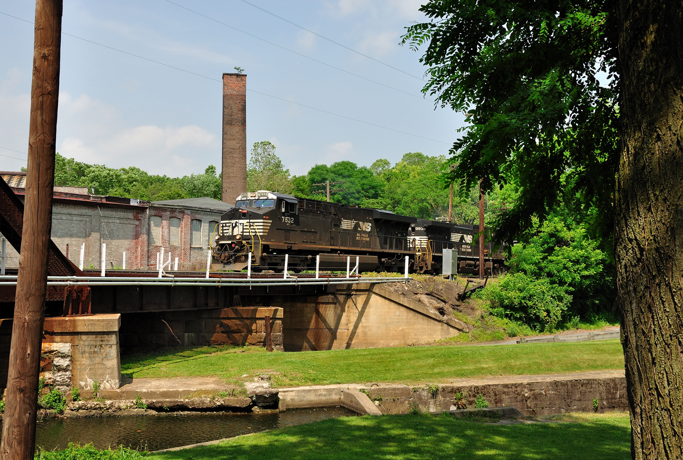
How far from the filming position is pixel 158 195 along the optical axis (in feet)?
251

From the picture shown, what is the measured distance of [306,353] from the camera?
18.3m

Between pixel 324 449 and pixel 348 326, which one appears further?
pixel 348 326

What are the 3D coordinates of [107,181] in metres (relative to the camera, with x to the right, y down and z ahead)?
(-34.82, -7.27, 75.12)

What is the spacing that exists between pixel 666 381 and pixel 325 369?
40.9 feet

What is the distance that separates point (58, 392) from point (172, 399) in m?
2.81

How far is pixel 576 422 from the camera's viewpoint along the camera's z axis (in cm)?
1111

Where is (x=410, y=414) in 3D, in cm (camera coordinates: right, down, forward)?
(154, 412, 1130)

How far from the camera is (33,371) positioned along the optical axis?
17.8 feet

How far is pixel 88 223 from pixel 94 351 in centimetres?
2231

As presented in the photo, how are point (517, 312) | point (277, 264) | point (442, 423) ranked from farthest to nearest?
point (517, 312) → point (277, 264) → point (442, 423)

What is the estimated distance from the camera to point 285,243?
81.0 feet

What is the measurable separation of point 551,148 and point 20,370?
811 centimetres

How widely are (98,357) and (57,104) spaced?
953 centimetres

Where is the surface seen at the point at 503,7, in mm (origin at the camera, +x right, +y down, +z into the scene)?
(2511, -3460, 7848)

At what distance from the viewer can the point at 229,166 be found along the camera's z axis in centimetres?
4794

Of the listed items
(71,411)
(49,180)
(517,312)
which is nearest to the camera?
(49,180)

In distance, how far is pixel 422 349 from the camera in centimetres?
1870

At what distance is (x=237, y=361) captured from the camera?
16.4 metres

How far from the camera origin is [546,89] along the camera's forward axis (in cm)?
754

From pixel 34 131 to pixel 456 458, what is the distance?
7176mm

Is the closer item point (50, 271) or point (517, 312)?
point (50, 271)

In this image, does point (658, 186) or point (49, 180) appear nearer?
point (658, 186)
